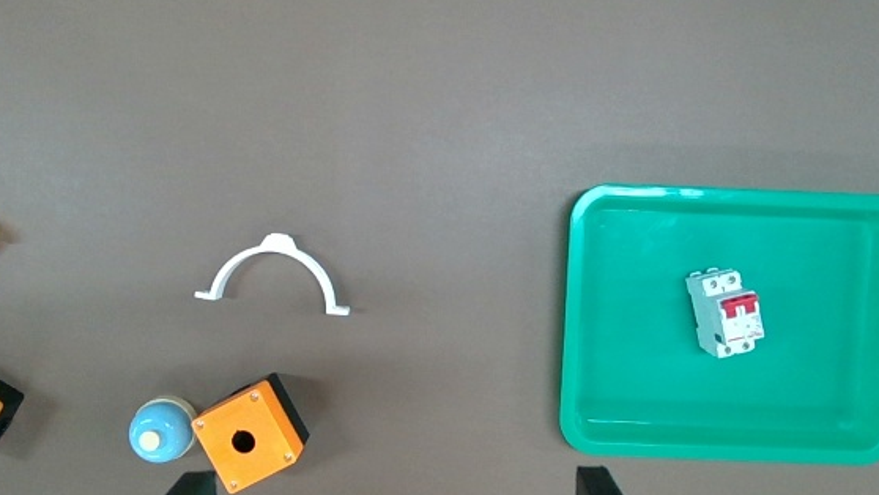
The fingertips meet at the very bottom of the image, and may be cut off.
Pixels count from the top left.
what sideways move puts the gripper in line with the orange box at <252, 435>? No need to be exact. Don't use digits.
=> One hundred fifty-five millimetres left.
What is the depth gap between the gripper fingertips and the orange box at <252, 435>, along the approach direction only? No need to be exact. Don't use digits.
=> Three hundred eighty-one millimetres.
